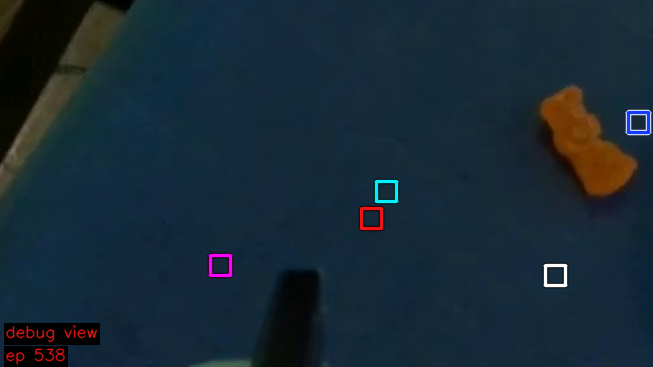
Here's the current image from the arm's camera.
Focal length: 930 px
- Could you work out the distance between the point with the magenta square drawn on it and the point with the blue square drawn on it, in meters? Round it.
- 0.11 meters
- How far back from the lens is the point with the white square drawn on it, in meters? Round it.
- 0.22 meters
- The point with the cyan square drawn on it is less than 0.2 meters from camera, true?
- no
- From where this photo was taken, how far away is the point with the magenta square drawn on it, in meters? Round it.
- 0.24 meters
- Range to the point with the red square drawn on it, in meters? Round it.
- 0.24 meters
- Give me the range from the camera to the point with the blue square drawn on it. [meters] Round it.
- 0.23 meters
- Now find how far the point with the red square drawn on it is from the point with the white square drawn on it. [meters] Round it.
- 0.05 meters
